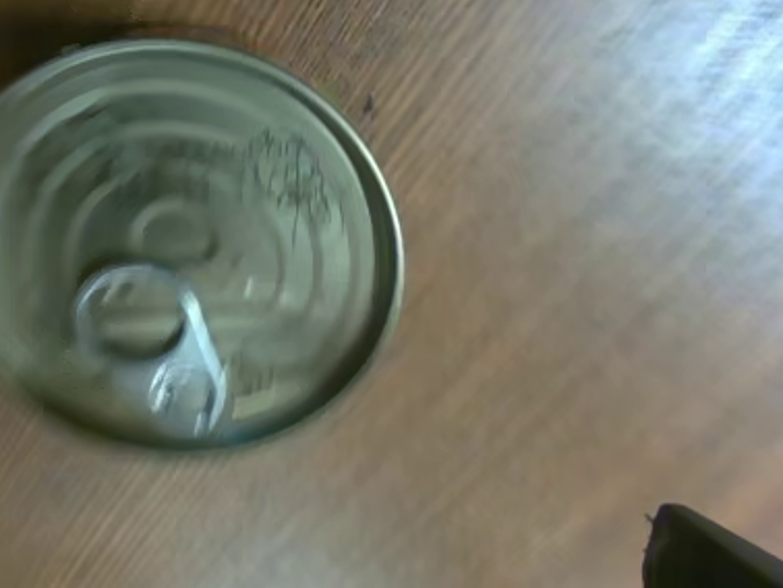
- the can located at (168, 226) side-to-side offset from the jaws: left: 2.2 centimetres
- tool-frame up/down offset to the can located at (168, 226): up: 3.5 centimetres
- fingers to the can located at (168, 226) forward along the gripper's axis: 3.4 centimetres
